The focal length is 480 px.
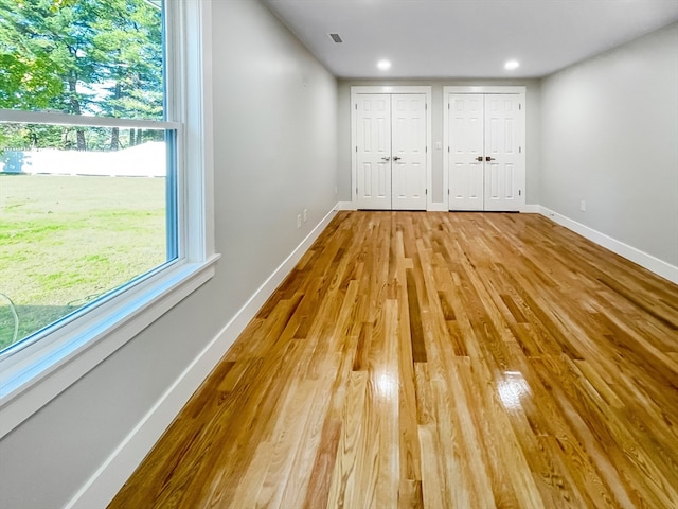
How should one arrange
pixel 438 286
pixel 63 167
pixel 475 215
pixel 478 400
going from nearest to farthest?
1. pixel 63 167
2. pixel 478 400
3. pixel 438 286
4. pixel 475 215

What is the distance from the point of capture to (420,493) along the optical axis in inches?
61.9

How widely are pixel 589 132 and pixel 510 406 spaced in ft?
16.7

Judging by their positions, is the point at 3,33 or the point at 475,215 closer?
the point at 3,33

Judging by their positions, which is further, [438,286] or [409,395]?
[438,286]

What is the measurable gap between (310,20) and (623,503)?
4.10m

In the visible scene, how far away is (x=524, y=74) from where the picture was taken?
7520 millimetres

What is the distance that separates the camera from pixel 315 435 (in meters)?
1.92

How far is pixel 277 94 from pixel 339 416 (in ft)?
9.38

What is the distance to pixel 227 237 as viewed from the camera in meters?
2.79

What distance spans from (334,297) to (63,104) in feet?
8.40

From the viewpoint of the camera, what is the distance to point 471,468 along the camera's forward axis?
170 centimetres

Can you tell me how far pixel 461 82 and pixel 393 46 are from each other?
3.12 m

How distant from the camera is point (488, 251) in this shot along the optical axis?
5.32 metres

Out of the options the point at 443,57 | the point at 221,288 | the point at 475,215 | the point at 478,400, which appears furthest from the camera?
the point at 475,215

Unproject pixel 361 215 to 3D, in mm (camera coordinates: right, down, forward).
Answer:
(383, -650, 8117)

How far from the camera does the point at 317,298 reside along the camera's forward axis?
3732mm

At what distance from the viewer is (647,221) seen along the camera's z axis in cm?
464

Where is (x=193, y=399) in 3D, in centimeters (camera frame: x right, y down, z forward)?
(-67, 66, 221)

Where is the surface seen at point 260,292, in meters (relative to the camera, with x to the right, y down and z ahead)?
(-0.57, 0.27, 3.50)

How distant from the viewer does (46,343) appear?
1.36 m

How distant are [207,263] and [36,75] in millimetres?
1211

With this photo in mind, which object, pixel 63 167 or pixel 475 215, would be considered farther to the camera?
pixel 475 215
